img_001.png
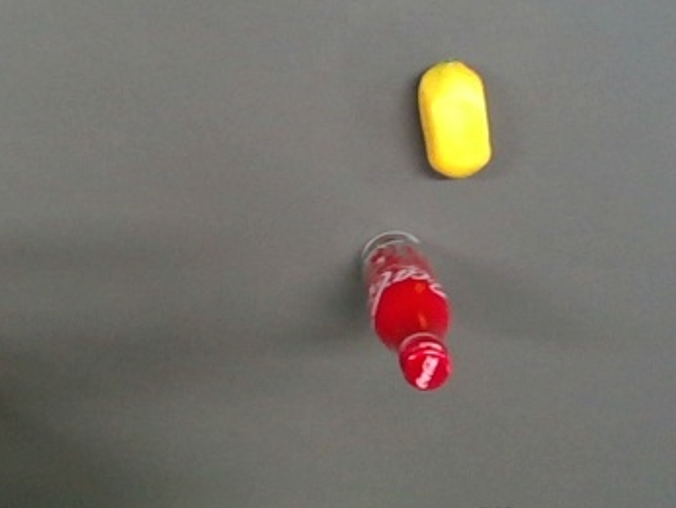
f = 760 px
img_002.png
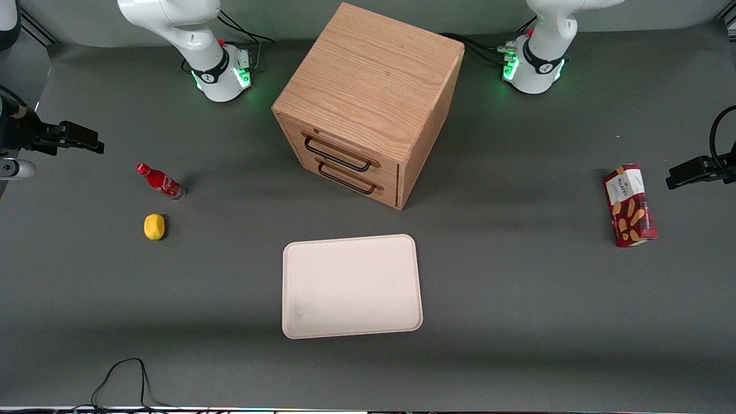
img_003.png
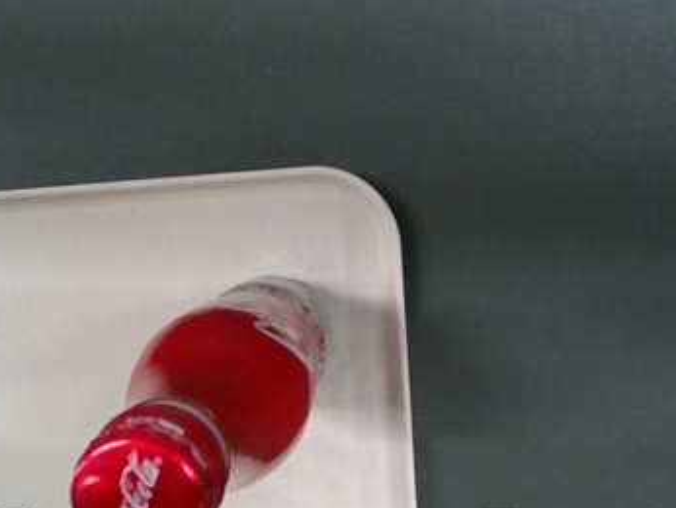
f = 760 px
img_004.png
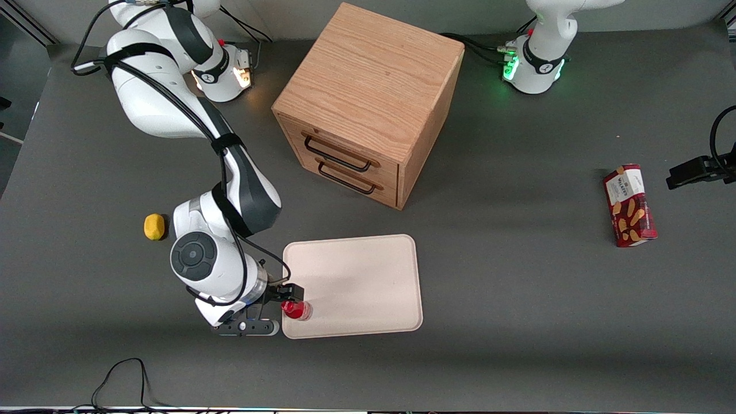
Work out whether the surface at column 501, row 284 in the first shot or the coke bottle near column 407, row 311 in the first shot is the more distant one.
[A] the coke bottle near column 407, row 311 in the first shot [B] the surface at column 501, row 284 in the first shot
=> B
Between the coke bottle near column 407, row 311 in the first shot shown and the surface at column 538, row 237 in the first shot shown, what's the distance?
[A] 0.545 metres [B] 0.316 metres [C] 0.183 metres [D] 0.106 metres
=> C
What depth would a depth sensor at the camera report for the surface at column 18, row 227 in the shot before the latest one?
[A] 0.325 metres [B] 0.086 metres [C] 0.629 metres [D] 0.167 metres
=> A
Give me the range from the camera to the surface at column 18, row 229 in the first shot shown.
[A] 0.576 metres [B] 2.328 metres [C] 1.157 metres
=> A
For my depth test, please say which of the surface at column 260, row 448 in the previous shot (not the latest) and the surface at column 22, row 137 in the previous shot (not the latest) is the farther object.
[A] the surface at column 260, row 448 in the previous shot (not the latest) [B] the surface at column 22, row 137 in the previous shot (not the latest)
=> B
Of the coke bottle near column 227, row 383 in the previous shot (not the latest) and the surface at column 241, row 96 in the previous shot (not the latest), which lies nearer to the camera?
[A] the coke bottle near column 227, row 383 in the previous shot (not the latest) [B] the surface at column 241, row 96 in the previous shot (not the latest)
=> A
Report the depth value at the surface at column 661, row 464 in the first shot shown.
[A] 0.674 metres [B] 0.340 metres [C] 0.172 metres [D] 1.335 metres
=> A
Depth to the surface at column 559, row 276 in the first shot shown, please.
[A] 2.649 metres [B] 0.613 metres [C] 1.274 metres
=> B
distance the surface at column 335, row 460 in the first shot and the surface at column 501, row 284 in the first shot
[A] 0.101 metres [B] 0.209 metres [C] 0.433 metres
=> B
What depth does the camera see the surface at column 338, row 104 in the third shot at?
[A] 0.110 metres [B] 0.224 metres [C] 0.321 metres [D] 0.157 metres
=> C
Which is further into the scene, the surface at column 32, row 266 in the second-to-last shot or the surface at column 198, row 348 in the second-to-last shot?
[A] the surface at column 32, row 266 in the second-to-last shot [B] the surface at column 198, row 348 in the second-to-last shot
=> A
